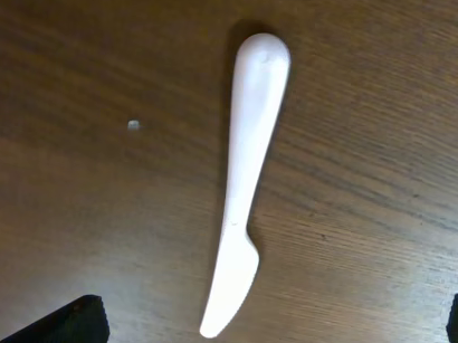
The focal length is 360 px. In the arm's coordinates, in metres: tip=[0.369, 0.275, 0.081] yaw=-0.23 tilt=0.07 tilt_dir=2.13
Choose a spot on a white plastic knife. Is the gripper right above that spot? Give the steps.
White plastic knife: pixel (238, 207)
Spot straight below the gripper: (288, 180)
Gap right in the image ~ -0.025 m
Gap up in the image ~ -0.012 m
Image right, in the arm's axes = (cos(yaw), sin(yaw)) = (cos(-0.23), sin(-0.23)) = (0.974, -0.228)
Image up, in the arm's axes = (-sin(yaw), cos(yaw)) = (0.228, 0.974)
Move = gap right * image right + gap up * image up = -0.025 * (0.974, -0.228) + (-0.012) * (0.228, 0.974) = (-0.027, -0.006) m
New position = tip + move = (0.369, 0.275) + (-0.027, -0.006) = (0.342, 0.269) m
Distance to move = sqrt((-0.027)**2 + (-0.006)**2) = 0.028 m
Lined up (within 0.02 m)? 0.028 >= 0.02, so no
